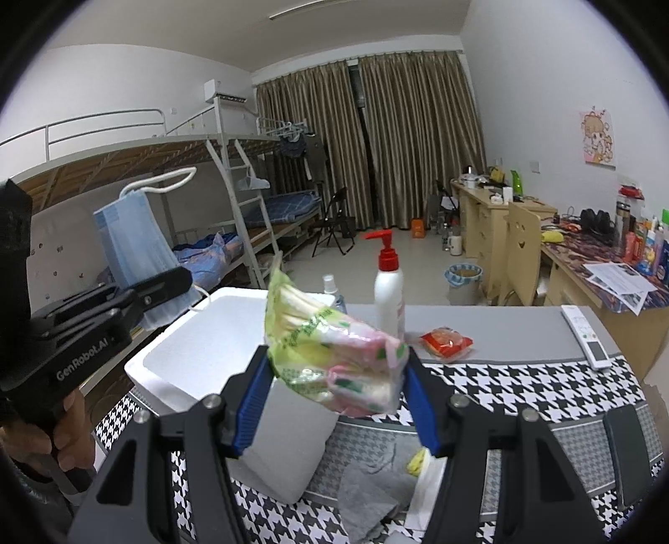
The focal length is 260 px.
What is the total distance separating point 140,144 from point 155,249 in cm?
157.5

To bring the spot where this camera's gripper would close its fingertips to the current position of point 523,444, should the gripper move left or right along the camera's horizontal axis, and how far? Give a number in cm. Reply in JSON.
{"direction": "right", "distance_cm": 5.4}

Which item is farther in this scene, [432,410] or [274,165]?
[274,165]

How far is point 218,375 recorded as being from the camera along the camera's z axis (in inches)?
11.50

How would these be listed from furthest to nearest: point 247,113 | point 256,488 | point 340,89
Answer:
point 247,113 → point 340,89 → point 256,488

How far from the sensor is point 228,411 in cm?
7.1

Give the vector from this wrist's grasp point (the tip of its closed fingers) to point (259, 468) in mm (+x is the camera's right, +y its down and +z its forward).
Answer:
(-58, 100, 20)

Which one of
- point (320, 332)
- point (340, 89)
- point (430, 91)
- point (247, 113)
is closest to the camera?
point (320, 332)

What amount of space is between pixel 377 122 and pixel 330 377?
3.852 m

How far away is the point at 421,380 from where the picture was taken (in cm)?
8.8

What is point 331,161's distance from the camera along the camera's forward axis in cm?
353.9

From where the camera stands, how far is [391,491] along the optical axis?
0.201 m

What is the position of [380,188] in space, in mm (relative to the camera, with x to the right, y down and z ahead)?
(663, -1409, 3525)

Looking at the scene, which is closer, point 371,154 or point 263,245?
point 263,245

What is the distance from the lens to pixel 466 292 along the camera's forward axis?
5.221ft

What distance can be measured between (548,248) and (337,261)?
2311mm

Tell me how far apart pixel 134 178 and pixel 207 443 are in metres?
2.779

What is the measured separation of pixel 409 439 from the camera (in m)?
0.257

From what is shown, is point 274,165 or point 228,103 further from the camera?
point 274,165

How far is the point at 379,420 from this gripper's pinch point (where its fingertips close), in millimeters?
218

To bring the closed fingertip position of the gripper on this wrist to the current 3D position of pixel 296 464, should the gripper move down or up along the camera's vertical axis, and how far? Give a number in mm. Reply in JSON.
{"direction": "down", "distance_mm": 132}

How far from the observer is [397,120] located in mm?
2990

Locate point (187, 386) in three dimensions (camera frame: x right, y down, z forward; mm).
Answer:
(-171, 117, 244)

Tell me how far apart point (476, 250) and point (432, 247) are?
0.615 meters

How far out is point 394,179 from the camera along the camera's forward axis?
340.4cm

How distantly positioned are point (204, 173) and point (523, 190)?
11.569ft

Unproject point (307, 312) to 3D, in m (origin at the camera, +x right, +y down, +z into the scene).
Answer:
(-0.012, 0.012, 0.110)
